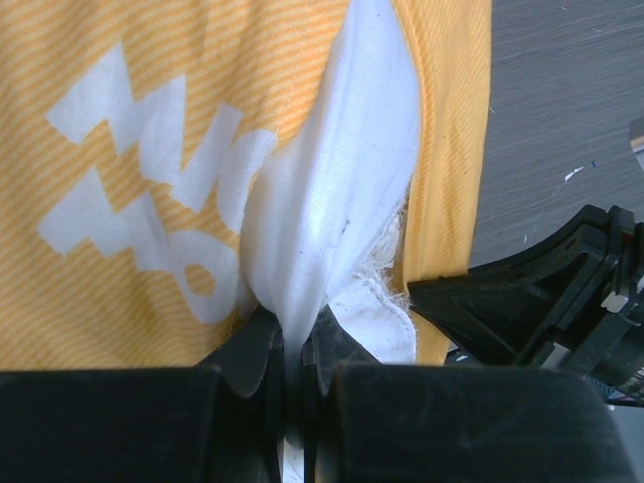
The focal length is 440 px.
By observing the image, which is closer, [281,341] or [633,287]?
[281,341]

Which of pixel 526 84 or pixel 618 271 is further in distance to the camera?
pixel 526 84

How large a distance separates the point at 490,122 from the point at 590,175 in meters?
0.149

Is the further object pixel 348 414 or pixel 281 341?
pixel 281 341

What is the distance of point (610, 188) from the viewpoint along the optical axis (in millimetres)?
511

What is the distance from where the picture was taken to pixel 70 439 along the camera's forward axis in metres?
0.030

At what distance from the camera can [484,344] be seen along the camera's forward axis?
0.860 feet

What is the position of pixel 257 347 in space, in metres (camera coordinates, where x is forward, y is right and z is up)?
(0.090, -0.014, -0.022)

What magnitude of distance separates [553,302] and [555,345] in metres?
0.021

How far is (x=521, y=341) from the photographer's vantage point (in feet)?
0.808

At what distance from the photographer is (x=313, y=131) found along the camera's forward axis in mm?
107

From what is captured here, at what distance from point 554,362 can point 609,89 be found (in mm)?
392

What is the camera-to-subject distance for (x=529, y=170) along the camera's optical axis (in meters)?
0.469

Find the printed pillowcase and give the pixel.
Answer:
(24,151)

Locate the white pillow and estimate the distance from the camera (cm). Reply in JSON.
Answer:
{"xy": [331, 201], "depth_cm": 10.9}

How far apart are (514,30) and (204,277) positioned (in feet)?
1.443

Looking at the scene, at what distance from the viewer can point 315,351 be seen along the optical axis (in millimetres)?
88

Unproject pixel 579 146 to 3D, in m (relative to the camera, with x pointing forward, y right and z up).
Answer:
(0.484, 0.278, 0.103)

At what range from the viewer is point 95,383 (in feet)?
0.109
